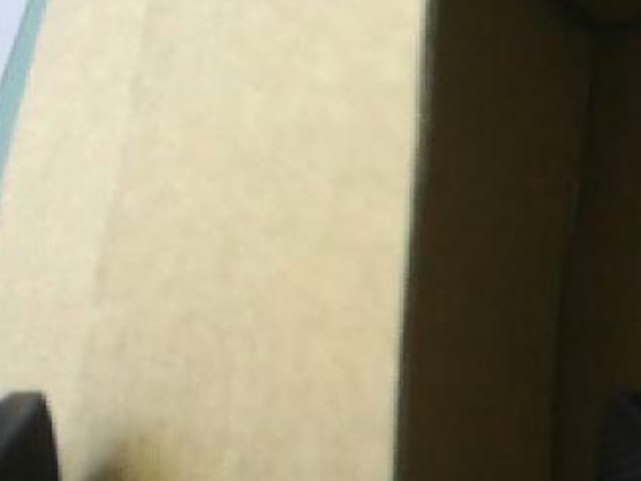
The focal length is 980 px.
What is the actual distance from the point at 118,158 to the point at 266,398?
6.8 cm

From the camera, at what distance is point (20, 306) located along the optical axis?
0.566ft

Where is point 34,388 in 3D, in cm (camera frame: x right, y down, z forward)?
(-4.3, 2.2, 15.0)

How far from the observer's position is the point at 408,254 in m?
0.087

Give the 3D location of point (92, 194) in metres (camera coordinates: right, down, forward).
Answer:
(-0.037, -0.007, 0.160)

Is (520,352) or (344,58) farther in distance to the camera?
(520,352)

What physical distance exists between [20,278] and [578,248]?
0.127 metres

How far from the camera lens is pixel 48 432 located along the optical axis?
0.113 m

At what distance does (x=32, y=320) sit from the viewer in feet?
0.540

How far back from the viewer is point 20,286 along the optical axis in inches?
6.93

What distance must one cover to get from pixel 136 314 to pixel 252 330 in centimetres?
2.7

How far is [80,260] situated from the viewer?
156 millimetres

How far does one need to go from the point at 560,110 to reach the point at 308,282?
0.523ft

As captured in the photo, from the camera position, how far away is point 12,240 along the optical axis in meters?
0.191

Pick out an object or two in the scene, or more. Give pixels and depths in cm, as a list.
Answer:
- raised wall (282, 280): 10.1 cm

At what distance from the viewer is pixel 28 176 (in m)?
0.195

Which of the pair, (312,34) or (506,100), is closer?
(312,34)
